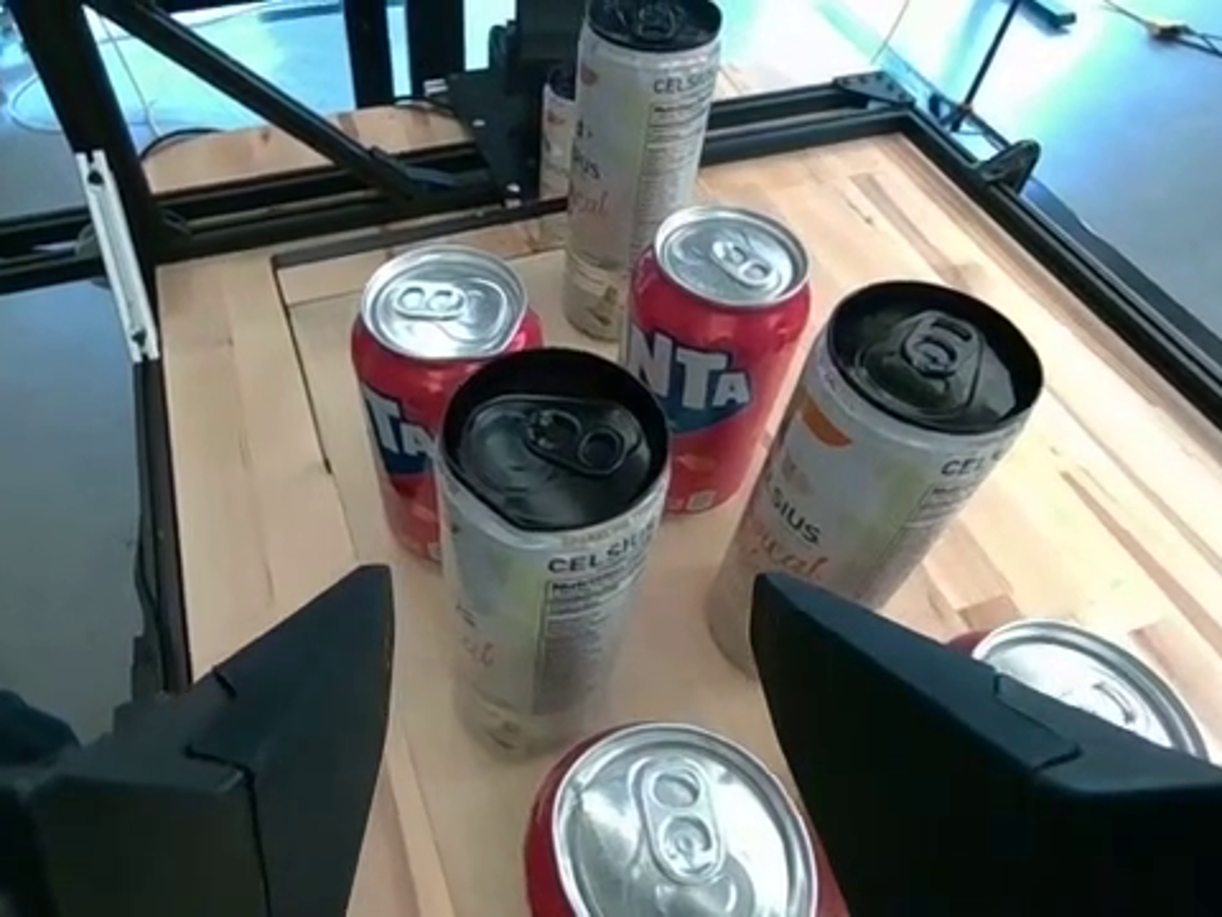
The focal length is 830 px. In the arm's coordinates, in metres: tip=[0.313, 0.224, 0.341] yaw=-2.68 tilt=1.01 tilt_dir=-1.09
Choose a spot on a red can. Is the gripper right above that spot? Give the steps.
Red can: at (673, 821)
Spot straight below the gripper: (577, 790)
Gap right in the image ≈ 0.020 m
Gap up in the image ≈ -0.007 m
Image right, in the arm's axes = (cos(yaw), sin(yaw)) = (cos(-2.68), sin(-2.68)) = (-0.895, -0.445)
Image up, in the arm's axes = (-sin(yaw), cos(yaw)) = (0.445, -0.895)
Move = gap right × image right + gap up × image up = 0.020 × (-0.895, -0.445) + (-0.007) × (0.445, -0.895) = (-0.021, -0.003) m
Target = tip + move = (0.313, 0.224) + (-0.021, -0.003) = (0.292, 0.221) m
Distance to move = √((-0.021)² + (-0.003)²) = 0.021 m
Lined up (within 0.02 m)? 0.021 ≥ 0.02, so no
